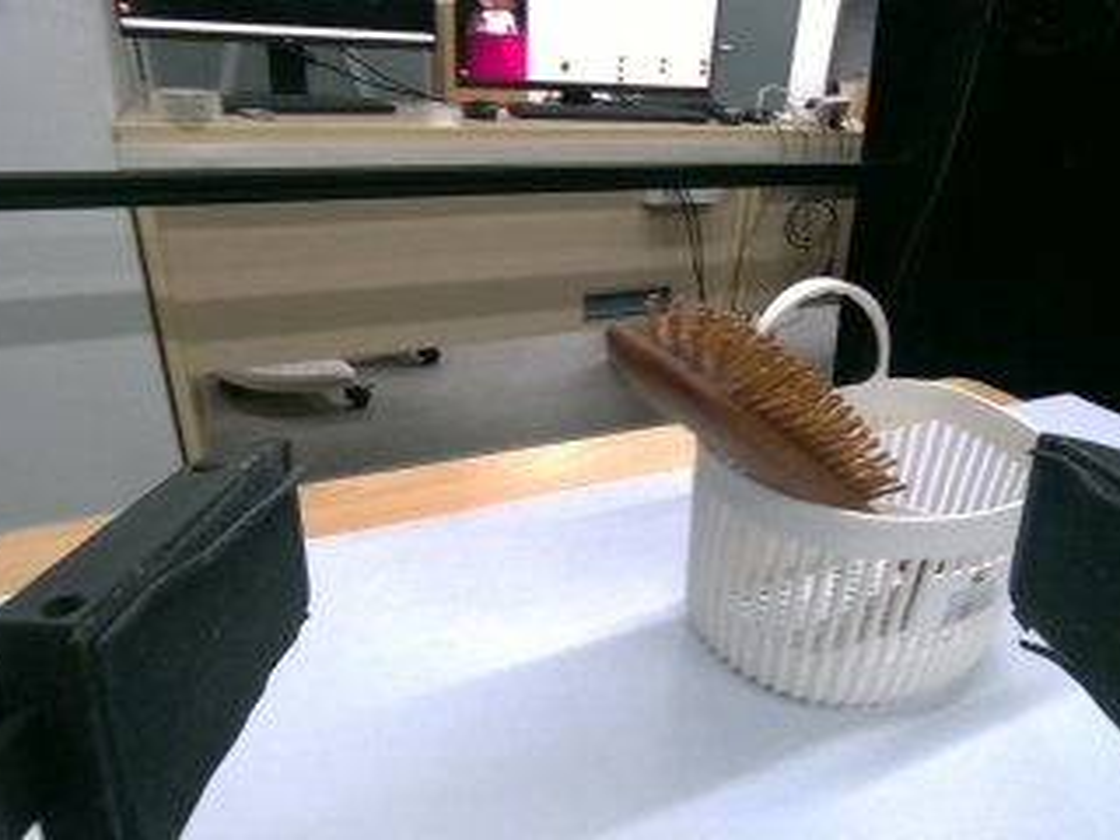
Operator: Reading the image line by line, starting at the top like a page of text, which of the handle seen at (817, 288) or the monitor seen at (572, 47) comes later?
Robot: the handle
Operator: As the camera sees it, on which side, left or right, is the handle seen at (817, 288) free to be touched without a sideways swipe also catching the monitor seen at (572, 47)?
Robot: right
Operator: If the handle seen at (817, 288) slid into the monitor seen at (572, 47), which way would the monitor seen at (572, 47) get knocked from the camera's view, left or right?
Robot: left
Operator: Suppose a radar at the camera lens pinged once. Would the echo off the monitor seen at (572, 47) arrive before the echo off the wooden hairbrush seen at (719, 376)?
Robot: no
